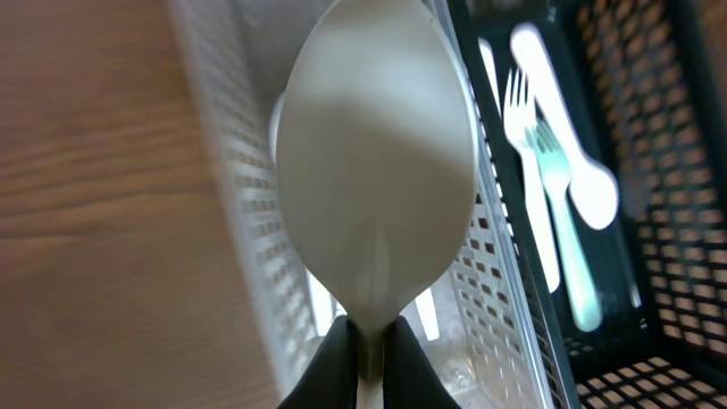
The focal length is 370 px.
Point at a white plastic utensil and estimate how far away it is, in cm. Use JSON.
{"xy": [594, 188], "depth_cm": 26.6}
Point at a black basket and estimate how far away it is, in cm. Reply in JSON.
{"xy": [648, 362], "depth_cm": 25.8}
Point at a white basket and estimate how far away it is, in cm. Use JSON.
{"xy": [243, 35], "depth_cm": 25.8}
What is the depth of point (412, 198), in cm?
7.9
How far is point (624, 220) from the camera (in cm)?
26.5
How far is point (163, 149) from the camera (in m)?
0.254
